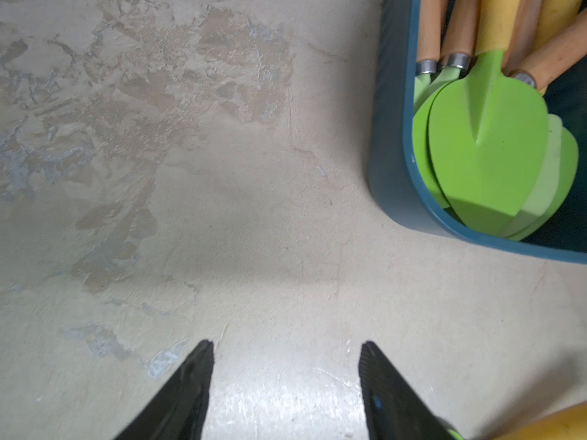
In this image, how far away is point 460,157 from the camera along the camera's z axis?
0.168 metres

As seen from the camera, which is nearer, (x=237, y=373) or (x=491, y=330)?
(x=237, y=373)

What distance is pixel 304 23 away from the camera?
0.636 ft

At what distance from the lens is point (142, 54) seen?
0.563ft

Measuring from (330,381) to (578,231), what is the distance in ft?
0.618

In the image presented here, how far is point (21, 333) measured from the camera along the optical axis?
0.477 feet

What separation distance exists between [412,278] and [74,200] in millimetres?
237

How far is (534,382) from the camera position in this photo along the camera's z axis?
7.61 inches

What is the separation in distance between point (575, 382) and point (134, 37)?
413 mm

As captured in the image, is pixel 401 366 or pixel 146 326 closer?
pixel 146 326

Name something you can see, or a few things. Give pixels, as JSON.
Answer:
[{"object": "dark blue storage box", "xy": [387, 153]}]

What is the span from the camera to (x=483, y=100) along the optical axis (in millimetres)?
163

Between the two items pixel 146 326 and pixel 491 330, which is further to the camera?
pixel 491 330

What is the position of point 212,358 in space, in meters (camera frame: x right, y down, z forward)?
(-0.031, 0.050, 0.097)

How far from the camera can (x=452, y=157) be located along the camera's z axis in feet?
0.547

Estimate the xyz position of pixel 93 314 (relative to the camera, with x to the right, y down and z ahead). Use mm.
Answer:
(-123, 55, 152)

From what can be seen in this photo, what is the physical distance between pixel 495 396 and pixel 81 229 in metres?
0.309

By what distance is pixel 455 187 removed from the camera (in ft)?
0.545
